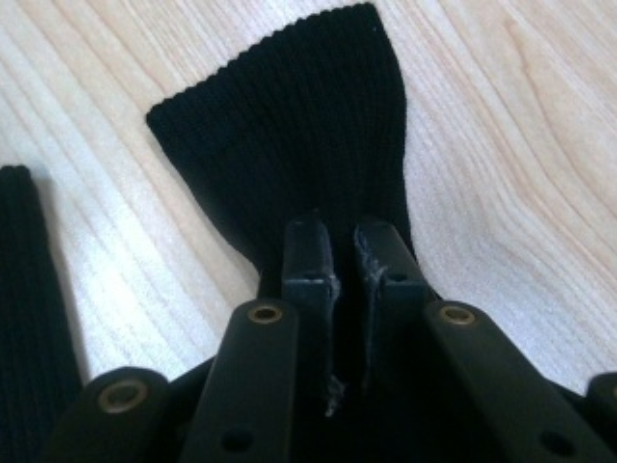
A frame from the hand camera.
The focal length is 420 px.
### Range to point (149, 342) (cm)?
~10.6 centimeters

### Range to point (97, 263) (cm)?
~10.8 centimeters

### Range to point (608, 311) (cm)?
~11.8 centimeters

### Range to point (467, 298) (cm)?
~11.5 centimeters

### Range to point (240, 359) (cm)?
~6.1 centimeters

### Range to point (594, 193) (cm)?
~12.3 centimeters

